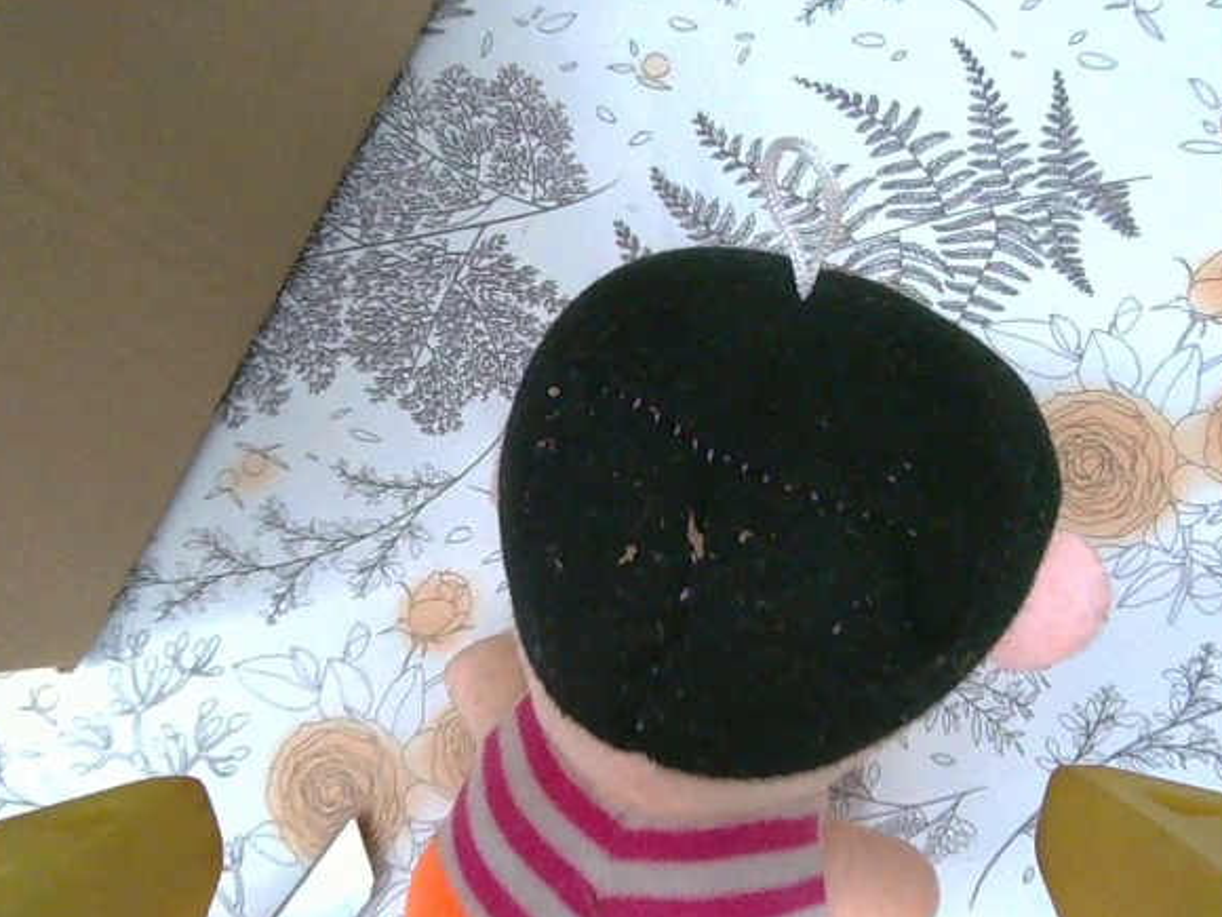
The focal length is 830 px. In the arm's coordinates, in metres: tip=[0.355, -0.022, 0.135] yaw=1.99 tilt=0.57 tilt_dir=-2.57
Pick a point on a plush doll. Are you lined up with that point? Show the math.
Plush doll: at (772, 523)
Spot straight below the gripper: (653, 747)
Gap right in the picture ≈ 0.019 m
Gap up in the picture ≈ 0.035 m
Picture right, in the arm's axes = (cos(yaw), sin(yaw)) = (cos(1.99), sin(1.99)) = (-0.407, 0.913)
Picture up, in the arm's axes = (-sin(yaw), cos(yaw)) = (-0.913, -0.407)
Move = gap right · picture right + gap up · picture up = 0.019 · (-0.407, 0.913) + 0.035 · (-0.913, -0.407) = (-0.040, 0.003) m
Target = tip + move = (0.355, -0.022) + (-0.040, 0.003) = (0.315, -0.019) m
Length of the move = √((-0.040)² + 0.003²) = 0.040 m
Lined up (within 0.02 m)? 0.040 ≥ 0.02, so no
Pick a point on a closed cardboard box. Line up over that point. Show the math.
Closed cardboard box: at (131, 270)
Spot straight below the gripper: (653, 747)
Gap right in the picture ≈ -0.112 m
Gap up in the picture ≈ 0.098 m
Picture right, in the arm's axes = (cos(yaw), sin(yaw)) = (cos(1.99), sin(1.99)) = (-0.407, 0.913)
Picture up, in the arm's axes = (-sin(yaw), cos(yaw)) = (-0.913, -0.407)
Move = gap right · picture right + gap up · picture up = -0.112 · (-0.407, 0.913) + 0.098 · (-0.913, -0.407) = (-0.044, -0.142) m
Target = tip + move = (0.355, -0.022) + (-0.044, -0.142) = (0.311, -0.164) m
Length of the move = √((-0.044)² + (-0.142)²) = 0.149 m
Lined up before moving (within 0.02 m)? 0.149 ≥ 0.02, so no
